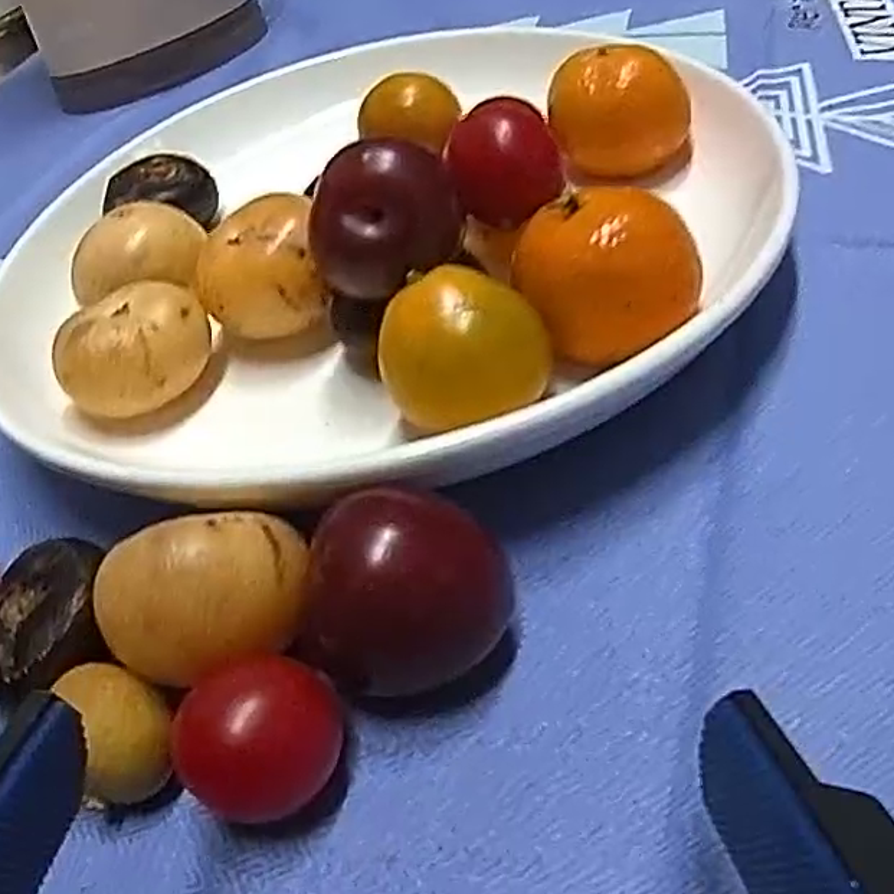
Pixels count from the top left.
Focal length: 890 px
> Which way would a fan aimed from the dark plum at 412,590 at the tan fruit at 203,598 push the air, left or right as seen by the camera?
left
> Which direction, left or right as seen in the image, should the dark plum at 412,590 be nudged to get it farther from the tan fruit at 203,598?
right
